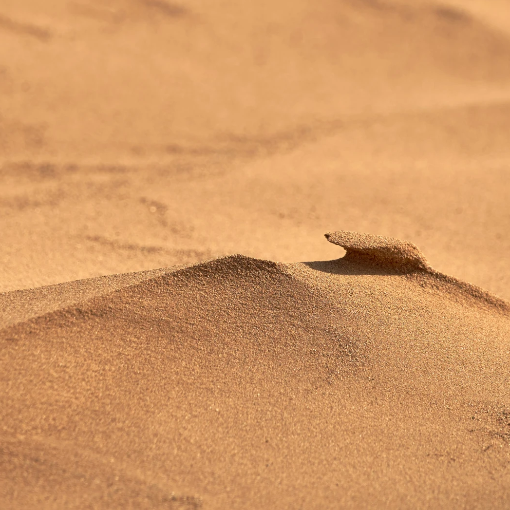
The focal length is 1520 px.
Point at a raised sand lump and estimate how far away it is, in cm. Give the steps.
Position in the image: (379, 252)
Endpoints: (325, 236), (428, 265)
Apparent size = sqrt((428 - 325)^2 + (265 - 236)^2) = 107 px
Actual size: about 5.5 cm
Distance = focal length * actual size / apparent size = 1520 * 5.5 / 107 = 78.1 cm
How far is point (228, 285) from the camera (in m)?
0.751
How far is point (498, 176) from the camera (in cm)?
100.5
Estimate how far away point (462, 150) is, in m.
1.038
